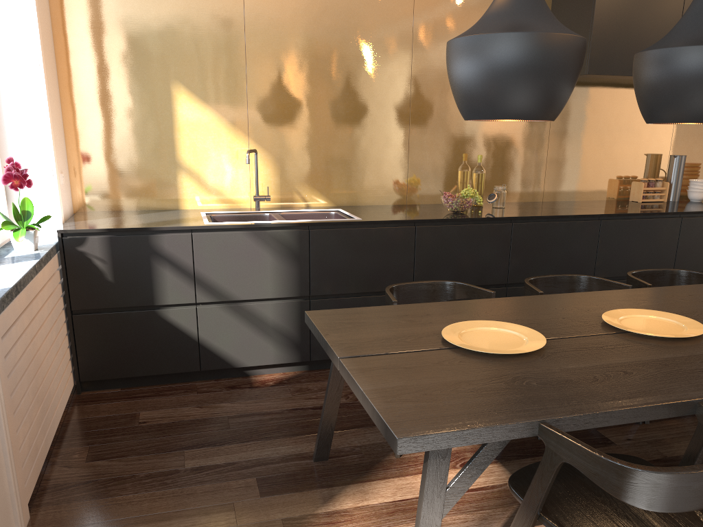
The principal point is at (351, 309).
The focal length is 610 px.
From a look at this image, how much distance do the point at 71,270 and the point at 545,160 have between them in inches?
128

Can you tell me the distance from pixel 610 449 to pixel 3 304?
8.37 feet

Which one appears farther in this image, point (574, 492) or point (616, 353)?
point (616, 353)

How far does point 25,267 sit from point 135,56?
5.31 ft

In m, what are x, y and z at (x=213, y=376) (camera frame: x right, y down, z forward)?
(-0.79, 0.38, 3.47)

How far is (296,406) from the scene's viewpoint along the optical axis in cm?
315

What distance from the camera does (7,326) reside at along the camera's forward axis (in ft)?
6.93

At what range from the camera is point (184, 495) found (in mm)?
2368

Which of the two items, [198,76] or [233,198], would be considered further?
[233,198]

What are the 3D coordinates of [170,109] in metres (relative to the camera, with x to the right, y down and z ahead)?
(-1.08, -1.20, 3.64)

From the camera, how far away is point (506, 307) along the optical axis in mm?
2524

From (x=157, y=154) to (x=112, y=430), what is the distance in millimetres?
1720

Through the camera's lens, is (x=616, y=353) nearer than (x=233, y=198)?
Yes

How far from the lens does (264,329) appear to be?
3.44 metres

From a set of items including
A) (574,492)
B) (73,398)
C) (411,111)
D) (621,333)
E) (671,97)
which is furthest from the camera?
(411,111)

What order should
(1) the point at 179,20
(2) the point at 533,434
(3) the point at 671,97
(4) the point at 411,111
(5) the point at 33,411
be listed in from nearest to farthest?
(2) the point at 533,434 → (3) the point at 671,97 → (5) the point at 33,411 → (1) the point at 179,20 → (4) the point at 411,111

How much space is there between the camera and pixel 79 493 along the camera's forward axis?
7.79 ft

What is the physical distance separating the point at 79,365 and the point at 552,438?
2581 millimetres

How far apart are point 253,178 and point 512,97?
242 cm

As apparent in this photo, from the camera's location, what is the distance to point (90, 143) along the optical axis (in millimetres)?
3569

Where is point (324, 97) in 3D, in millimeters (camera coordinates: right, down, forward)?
(-172, -1344, 3859)

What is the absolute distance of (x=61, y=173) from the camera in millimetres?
3326

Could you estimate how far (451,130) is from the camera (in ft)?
13.6
